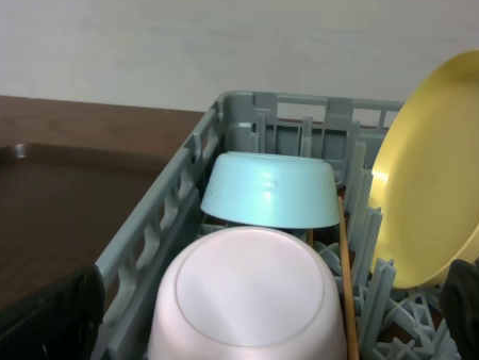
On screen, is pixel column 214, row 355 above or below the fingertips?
Pixel column 214, row 355 appears below the fingertips in the 2D image.
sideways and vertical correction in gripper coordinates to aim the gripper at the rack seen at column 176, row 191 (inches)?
The alignment correction needed for the rack seen at column 176, row 191 in gripper coordinates is 3.0 inches to the left and 2.6 inches down.
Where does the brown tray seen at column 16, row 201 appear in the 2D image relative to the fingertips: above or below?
The brown tray seen at column 16, row 201 appears above the fingertips in the 2D image.
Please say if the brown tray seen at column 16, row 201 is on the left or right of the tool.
Left for the brown tray seen at column 16, row 201.
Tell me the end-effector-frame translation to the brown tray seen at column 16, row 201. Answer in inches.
Move 11.3 inches to the left, 5.0 inches down and 10.3 inches forward.
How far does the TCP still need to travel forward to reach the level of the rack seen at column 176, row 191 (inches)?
7.0 inches from the fingertips.
